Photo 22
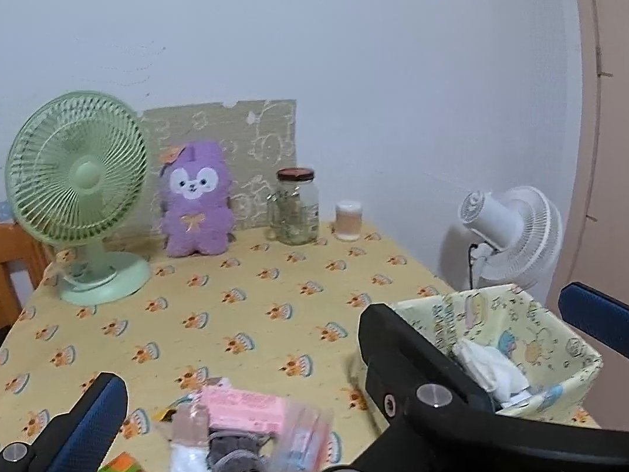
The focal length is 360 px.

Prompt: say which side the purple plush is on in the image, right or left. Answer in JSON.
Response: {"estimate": "left"}

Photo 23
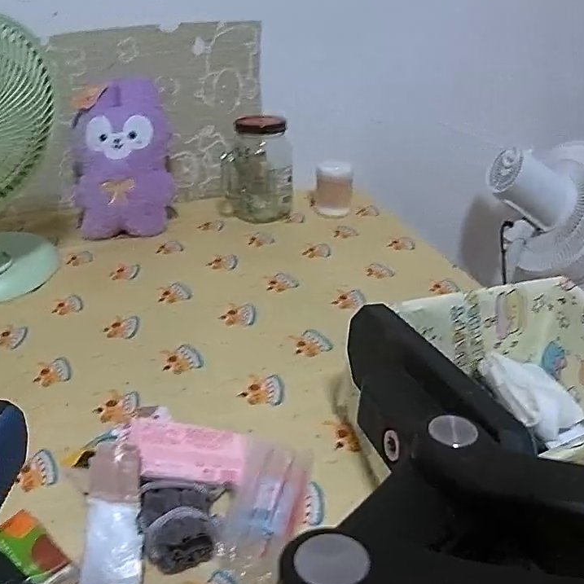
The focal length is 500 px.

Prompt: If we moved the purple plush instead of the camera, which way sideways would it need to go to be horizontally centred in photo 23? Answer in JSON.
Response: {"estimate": "right"}

